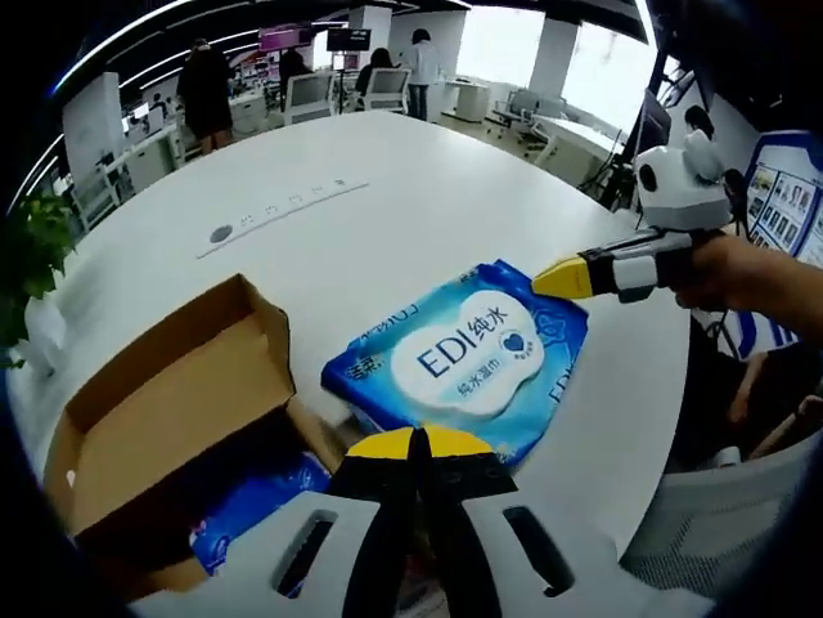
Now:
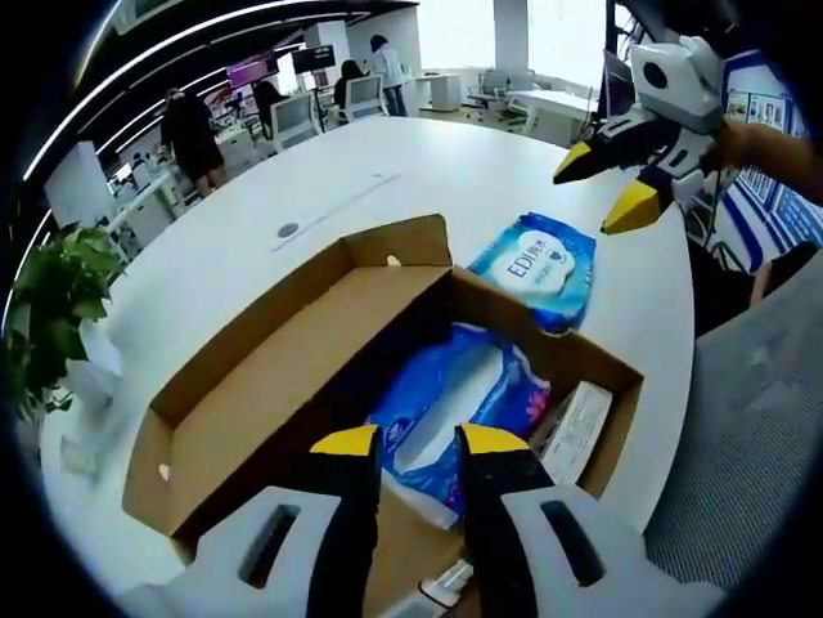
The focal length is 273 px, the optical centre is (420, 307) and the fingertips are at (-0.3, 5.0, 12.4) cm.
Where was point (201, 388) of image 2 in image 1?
[108, 401]
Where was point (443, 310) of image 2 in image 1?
[287, 438]
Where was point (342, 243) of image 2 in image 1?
[239, 282]
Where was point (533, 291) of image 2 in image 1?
[446, 408]
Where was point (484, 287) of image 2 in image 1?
[313, 442]
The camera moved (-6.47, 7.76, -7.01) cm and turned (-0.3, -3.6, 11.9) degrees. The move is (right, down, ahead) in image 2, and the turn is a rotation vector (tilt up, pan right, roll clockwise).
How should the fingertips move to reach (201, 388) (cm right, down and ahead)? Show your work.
In image 1: (108, 401)
Lens distortion: too large to triangulate
Depth ≈ 20.0 cm
Right of the camera ≈ -22.3 cm
Down from the camera ≈ 8.2 cm
Offset = (right, down, depth) - fingertips = (-22.3, 8.2, 20.0) - (-0.3, 5.0, 12.4) = (-22.0, 3.2, 7.6) cm
Would the fingertips close on that exact spot? no
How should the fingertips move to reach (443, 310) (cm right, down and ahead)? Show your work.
In image 1: (287, 438)
Lens distortion: too large to triangulate
Depth ≈ 19.4 cm
Right of the camera = (x - centre x) · depth / focal length = (443 - 420) · 19.4 / 273 = 1.6 cm
Down from the camera = (y - centre y) · depth / focal length = (310 - 307) · 19.4 / 273 = 0.2 cm
Offset = (right, down, depth) - fingertips = (1.6, 0.2, 19.4) - (-0.3, 5.0, 12.4) = (1.9, -4.8, 7.0) cm
Would the fingertips close on that exact spot? no
